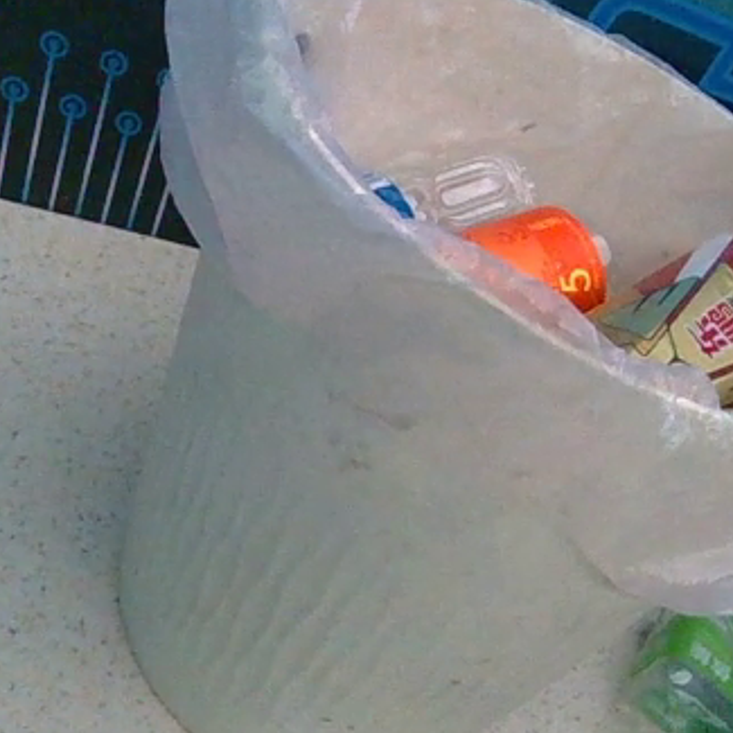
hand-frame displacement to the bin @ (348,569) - Left by 1.7 cm, down by 12.1 cm and forward by 15.0 cm
